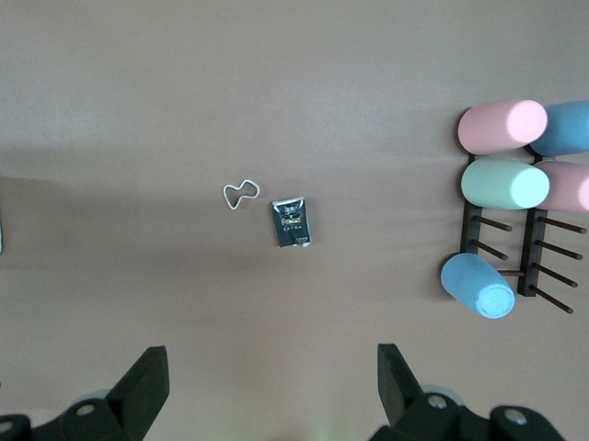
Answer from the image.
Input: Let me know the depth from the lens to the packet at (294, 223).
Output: approx. 56.3 cm
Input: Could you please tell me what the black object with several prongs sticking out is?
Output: A cup rack
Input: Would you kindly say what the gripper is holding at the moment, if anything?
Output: Nothing
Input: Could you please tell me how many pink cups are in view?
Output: Two
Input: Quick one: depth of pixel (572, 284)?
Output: approx. 51.2 cm
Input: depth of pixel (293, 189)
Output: approx. 58.0 cm
